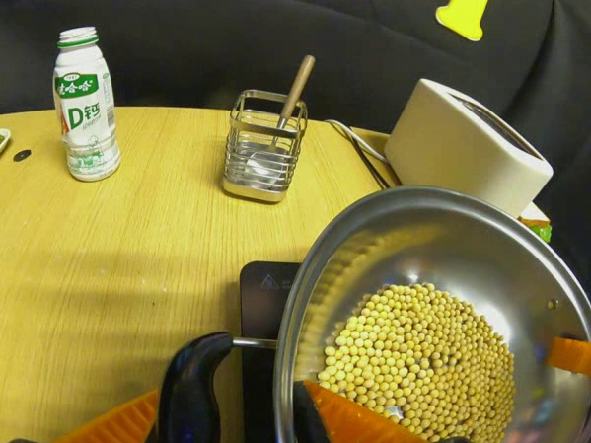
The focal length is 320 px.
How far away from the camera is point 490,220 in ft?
0.742

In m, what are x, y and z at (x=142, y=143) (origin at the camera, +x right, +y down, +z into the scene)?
(-0.204, -0.127, 0.385)

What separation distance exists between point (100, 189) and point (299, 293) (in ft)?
0.943

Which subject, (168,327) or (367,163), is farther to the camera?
(367,163)

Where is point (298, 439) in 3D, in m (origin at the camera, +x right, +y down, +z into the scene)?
(0.006, 0.091, 0.091)

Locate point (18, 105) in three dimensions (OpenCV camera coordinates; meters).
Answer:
(-0.521, -0.283, 0.399)

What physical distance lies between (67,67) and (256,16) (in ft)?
1.272

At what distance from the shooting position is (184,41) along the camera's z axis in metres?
0.462

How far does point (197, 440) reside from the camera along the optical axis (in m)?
0.082

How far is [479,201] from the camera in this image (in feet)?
0.736

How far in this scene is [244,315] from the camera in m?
0.187

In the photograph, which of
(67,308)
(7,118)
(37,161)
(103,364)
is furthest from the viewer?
(7,118)

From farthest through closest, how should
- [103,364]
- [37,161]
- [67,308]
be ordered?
[37,161] → [67,308] → [103,364]

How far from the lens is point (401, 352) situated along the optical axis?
0.639 ft

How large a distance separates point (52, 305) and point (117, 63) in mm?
500

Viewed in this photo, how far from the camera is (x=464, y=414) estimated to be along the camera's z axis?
0.165 metres

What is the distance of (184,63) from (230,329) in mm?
530

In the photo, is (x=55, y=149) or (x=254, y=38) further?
(x=254, y=38)

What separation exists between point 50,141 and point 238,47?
1.239 feet

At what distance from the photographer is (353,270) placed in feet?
0.686

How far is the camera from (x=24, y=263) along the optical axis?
8.25 inches

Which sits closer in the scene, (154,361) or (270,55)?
(154,361)

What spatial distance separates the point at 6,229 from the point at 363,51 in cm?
69.2
